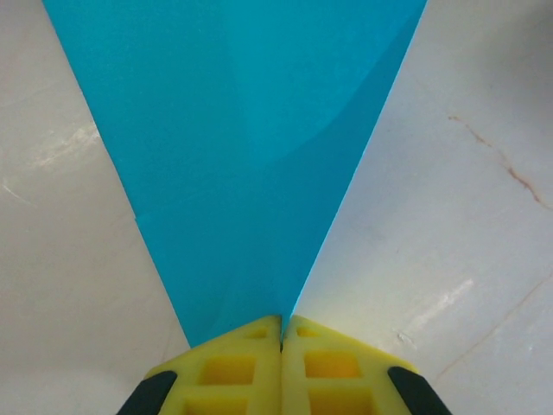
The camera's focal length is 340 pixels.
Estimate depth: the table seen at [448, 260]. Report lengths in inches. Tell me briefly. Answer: About 3.9 inches.
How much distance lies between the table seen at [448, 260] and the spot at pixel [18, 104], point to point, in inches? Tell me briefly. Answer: Estimated: 5.4 inches.
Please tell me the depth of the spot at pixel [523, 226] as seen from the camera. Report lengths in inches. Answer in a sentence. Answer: I'd say 4.0 inches.
